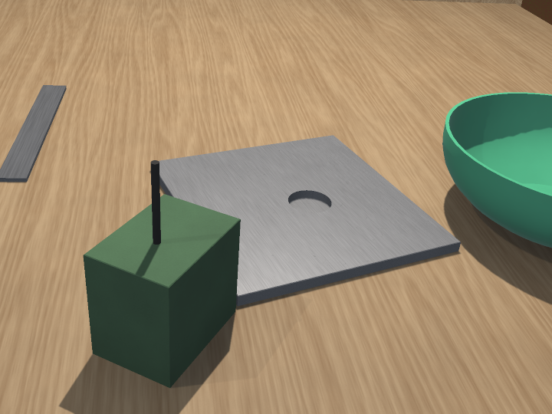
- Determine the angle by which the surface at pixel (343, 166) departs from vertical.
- ~90 deg
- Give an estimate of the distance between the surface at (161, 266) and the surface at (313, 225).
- ~0.20 metres
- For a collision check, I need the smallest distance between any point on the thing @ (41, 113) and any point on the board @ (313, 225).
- ~0.11 metres
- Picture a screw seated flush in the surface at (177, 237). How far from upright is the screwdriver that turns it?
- ~0 deg
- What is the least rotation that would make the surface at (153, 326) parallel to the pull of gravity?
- ~0 deg
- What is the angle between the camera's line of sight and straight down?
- ~59 deg
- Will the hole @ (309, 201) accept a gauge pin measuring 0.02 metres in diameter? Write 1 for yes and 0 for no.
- 1
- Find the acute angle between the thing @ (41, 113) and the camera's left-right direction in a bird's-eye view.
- ~84 deg
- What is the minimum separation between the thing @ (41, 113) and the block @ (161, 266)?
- ~0.20 metres
